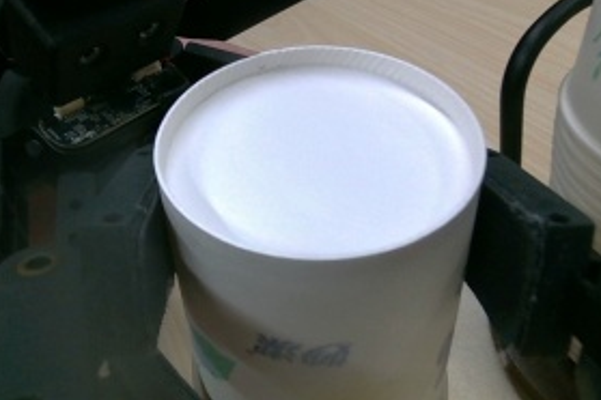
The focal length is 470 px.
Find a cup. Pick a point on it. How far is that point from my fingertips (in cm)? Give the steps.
Where the fingertips would meet: pixel (307, 170), depth ≈ 11.2 cm
Cup: pixel (319, 151), depth ≈ 7.9 cm
Ahead = object depth − fingertip depth = 7.9 − 11.2 = -3.3 cm
Right of the fingertips ≈ 0.0 cm
Down from the fingertips ≈ -0.5 cm
Distance = √(ahead² + right² + down²) = √((-3.3)² + 0.0² + (-0.5)²) = 3.3 cm
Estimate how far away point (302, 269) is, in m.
0.064
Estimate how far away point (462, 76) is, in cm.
32.4
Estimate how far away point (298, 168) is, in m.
0.077
